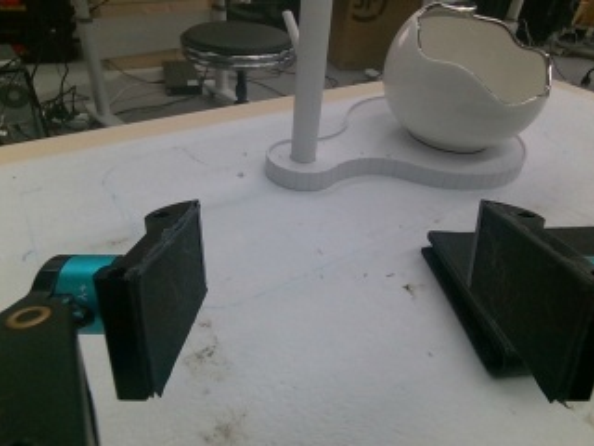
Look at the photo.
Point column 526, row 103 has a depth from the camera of 294 millimetres.
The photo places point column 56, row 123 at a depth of 1673 millimetres.
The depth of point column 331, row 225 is 276 millimetres.
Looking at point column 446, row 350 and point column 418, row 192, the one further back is point column 418, row 192.
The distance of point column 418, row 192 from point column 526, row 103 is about 101 millimetres.
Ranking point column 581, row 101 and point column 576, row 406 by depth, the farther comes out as point column 581, row 101.
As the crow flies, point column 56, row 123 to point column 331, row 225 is 1777 millimetres.
